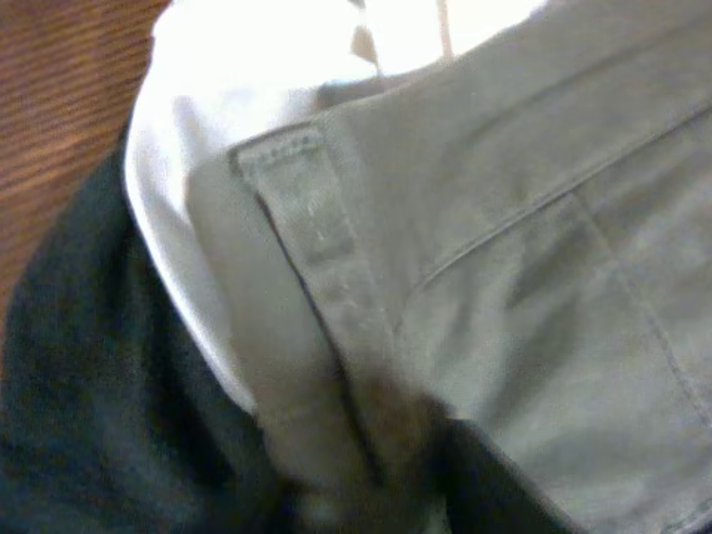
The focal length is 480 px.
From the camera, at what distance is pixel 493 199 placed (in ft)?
0.334

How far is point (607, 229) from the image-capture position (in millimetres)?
101

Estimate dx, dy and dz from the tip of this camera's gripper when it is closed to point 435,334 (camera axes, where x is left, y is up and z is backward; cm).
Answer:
(-1.2, 2.1, -0.4)

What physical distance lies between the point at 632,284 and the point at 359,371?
6.1 centimetres

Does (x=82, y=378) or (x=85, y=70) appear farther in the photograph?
(x=85, y=70)

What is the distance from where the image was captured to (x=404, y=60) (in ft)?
0.351

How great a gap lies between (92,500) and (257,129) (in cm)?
8.9

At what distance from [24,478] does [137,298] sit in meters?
0.047

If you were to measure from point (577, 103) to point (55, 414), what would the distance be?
0.136m

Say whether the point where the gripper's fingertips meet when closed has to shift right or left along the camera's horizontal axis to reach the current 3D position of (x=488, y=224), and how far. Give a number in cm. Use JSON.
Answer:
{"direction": "right", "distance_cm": 2.4}

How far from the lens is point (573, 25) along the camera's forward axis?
0.108 m

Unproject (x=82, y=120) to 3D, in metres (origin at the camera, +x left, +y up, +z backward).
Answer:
(0.073, 0.039, -0.130)

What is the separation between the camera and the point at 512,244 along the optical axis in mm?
101

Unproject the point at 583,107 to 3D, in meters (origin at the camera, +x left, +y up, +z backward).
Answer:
(-0.051, 0.036, -0.105)

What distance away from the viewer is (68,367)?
0.110m

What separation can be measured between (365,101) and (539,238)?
0.048 metres

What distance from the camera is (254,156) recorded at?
0.337ft

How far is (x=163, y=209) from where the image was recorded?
104 millimetres

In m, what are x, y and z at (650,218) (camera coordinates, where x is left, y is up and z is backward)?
(-0.064, 0.011, -0.102)

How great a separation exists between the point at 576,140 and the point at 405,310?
5.3 cm

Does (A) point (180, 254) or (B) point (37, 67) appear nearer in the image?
(A) point (180, 254)

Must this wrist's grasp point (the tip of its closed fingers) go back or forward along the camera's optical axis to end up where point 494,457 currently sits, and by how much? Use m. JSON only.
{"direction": "back", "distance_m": 0.021}

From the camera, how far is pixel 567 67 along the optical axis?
0.348ft

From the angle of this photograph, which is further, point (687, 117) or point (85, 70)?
point (85, 70)

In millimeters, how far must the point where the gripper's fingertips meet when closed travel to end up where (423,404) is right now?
12
